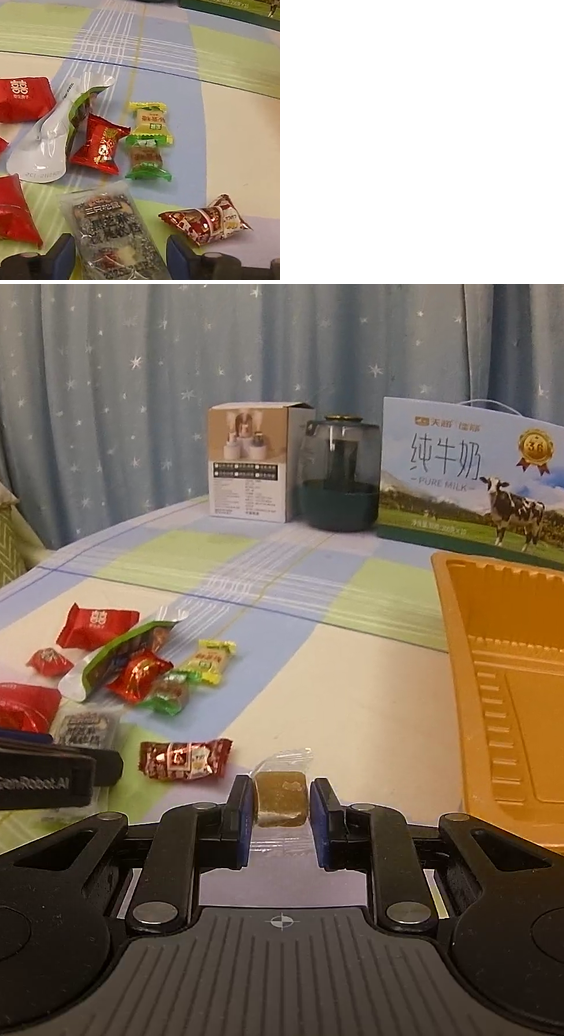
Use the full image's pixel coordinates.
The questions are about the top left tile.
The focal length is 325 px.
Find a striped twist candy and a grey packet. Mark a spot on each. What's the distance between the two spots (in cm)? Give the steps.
Striped twist candy: at (205, 224), depth: about 18.2 cm
Grey packet: at (123, 256), depth: about 15.7 cm
Gap in the image plane: about 4.9 cm
Depth gap = 18.2 - 15.7 = 2.5 cm
Straight-line distance = sqrt(gap in the image plane^2 + depth gap^2) = sqrt(4.9^2 + 2.5^2) = 5.5 cm
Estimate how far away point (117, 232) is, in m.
0.168
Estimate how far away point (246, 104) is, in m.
0.315
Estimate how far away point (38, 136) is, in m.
0.227
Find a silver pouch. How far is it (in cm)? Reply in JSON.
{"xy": [51, 144], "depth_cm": 21.5}
